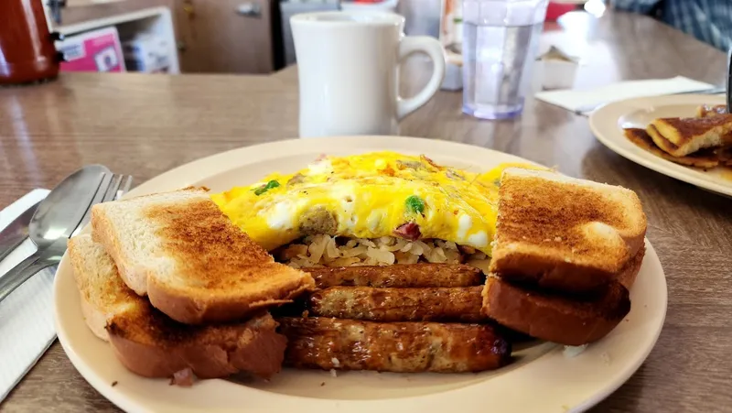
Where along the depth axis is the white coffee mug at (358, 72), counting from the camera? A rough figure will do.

42 cm

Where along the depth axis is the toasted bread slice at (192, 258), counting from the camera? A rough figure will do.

28 cm

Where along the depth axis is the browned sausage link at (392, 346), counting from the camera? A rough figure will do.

26 cm

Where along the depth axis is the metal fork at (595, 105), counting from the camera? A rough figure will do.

56 cm

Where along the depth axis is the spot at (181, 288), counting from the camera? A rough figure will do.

26 cm

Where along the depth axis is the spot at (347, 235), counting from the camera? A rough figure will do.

34 cm

